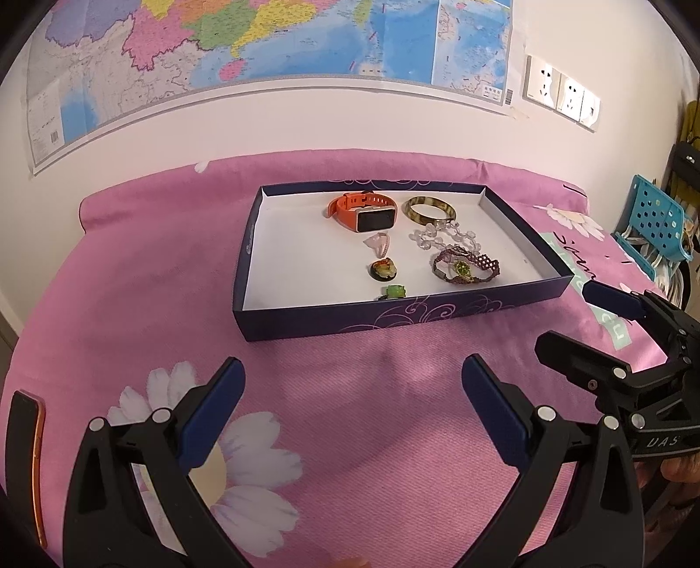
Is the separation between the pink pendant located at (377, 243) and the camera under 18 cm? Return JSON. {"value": false}
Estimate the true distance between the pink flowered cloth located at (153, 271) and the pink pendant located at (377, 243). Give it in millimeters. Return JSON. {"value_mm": 226}
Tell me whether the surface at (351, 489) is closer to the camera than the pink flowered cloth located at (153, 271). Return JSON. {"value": true}
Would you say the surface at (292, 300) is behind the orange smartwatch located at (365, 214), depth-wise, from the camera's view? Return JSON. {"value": false}
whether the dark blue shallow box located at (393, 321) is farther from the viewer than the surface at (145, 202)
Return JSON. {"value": false}
